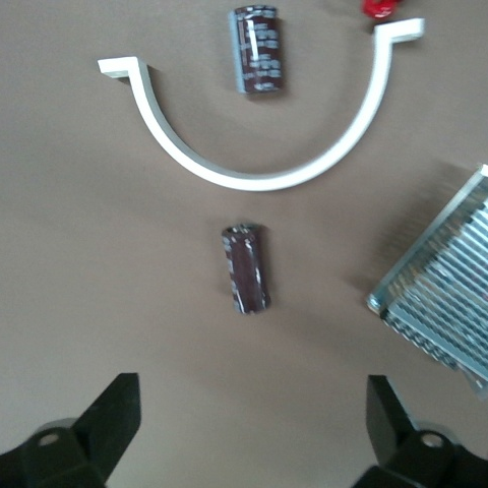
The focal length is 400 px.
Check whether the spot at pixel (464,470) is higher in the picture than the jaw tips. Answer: No.
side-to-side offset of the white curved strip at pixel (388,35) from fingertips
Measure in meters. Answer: Right: 0.075 m.
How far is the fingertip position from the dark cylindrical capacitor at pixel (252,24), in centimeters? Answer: Approx. 20.3 cm.
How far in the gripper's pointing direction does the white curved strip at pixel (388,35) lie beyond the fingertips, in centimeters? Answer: Approx. 7.9 cm.
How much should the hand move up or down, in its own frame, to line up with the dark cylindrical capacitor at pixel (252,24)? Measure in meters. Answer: Up: 0.186 m.
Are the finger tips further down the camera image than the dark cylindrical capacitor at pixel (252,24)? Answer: Yes.
